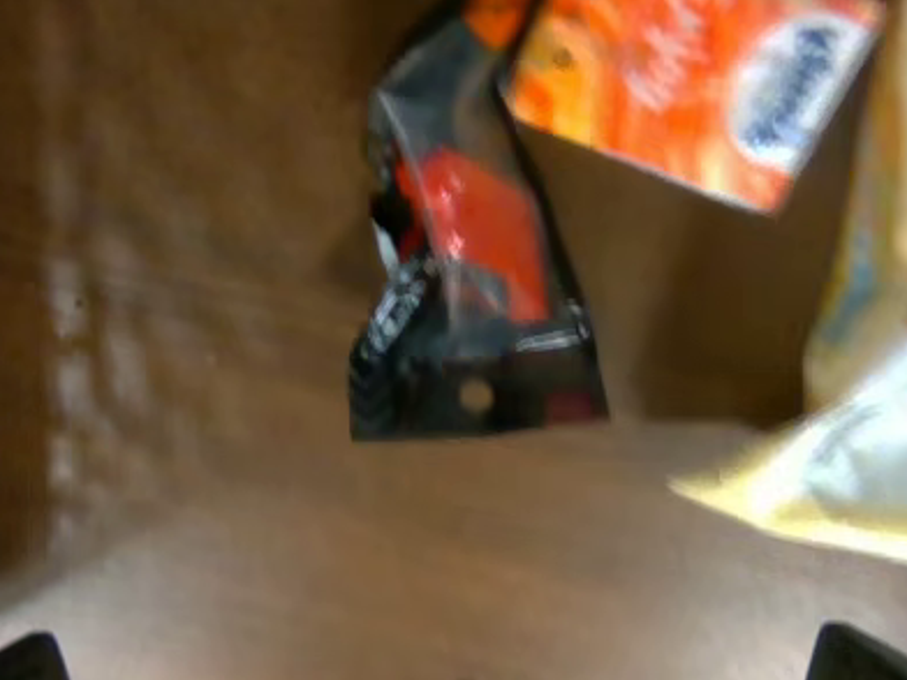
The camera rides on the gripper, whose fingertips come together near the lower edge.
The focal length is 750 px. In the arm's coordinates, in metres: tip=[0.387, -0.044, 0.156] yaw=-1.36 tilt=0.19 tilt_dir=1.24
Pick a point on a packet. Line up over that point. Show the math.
Packet: at (475, 348)
Spot straight below the gripper: (516, 356)
Gap right in the image: about -0.012 m
Gap up in the image: about 0.003 m
Image right, in the arm's axes = (cos(yaw), sin(yaw)) = (cos(-1.36), sin(-1.36)) = (0.209, -0.978)
Image up, in the arm's axes = (-sin(yaw), cos(yaw)) = (0.978, 0.209)
Move = gap right * image right + gap up * image up = -0.012 * (0.209, -0.978) + 0.003 * (0.978, 0.209) = (0.000, 0.012) m
Goal = tip + move = (0.387, -0.044) + (0.000, 0.012) = (0.387, -0.032) m
Distance to move = sqrt(0.000^2 + 0.012^2) = 0.012 m
Lined up already (within 0.02 m)? 0.012 < 0.02, so yes
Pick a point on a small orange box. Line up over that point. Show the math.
Small orange box: at (686, 77)
Spot straight below the gripper: (516, 356)
Gap right in the image: about 0.039 m
Gap up in the image: about 0.077 m
Image right, in the arm's axes = (cos(yaw), sin(yaw)) = (cos(-1.36), sin(-1.36)) = (0.209, -0.978)
Image up, in the arm's axes = (-sin(yaw), cos(yaw)) = (0.978, 0.209)
Move = gap right * image right + gap up * image up = 0.039 * (0.209, -0.978) + 0.077 * (0.978, 0.209) = (0.083, -0.022) m
Goal = tip + move = (0.387, -0.044) + (0.083, -0.022) = (0.470, -0.066) m
Distance to move = sqrt(0.083^2 + (-0.022)^2) = 0.086 m
Lined up already (within 0.02 m)? 0.086 >= 0.02, so no
